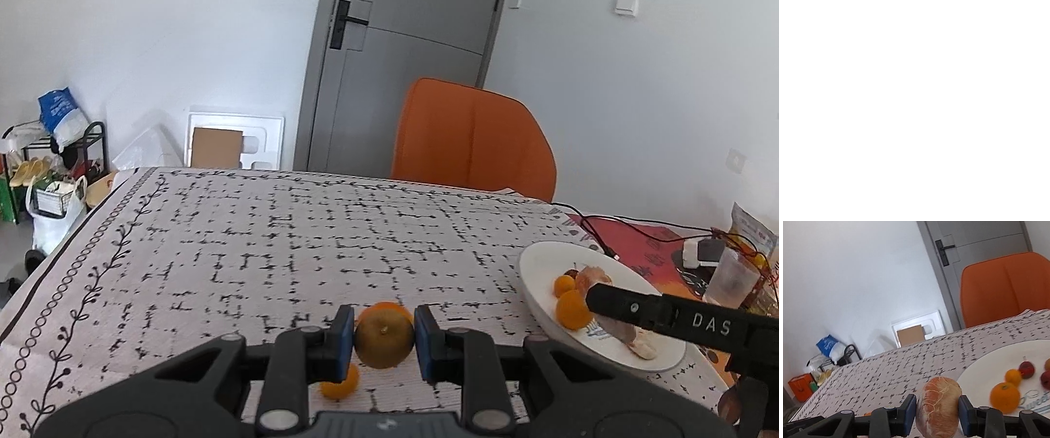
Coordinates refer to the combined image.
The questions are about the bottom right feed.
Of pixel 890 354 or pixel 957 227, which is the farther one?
pixel 957 227

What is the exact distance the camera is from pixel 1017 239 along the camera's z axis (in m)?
1.398

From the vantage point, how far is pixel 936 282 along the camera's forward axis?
167.0 cm

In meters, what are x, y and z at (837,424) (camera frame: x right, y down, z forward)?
(-0.038, 0.042, 0.079)

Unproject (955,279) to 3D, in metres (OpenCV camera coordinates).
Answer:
(0.320, -0.427, 1.616)

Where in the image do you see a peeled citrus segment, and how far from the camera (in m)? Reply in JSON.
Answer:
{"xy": [939, 411], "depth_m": 0.115}

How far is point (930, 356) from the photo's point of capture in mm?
436

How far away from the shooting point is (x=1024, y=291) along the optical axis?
0.693 meters

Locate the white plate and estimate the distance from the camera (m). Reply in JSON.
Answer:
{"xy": [986, 367], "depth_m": 0.271}

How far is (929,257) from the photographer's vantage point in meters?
1.592

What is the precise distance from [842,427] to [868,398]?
0.311 metres

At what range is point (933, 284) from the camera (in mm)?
1681

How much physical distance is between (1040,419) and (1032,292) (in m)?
0.756

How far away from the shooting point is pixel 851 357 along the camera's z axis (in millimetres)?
1938

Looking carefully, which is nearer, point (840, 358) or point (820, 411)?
point (820, 411)

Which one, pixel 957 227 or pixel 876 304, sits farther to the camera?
pixel 876 304

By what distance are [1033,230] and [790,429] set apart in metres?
1.730

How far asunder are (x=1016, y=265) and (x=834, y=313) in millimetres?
1756

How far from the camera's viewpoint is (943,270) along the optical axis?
1607mm
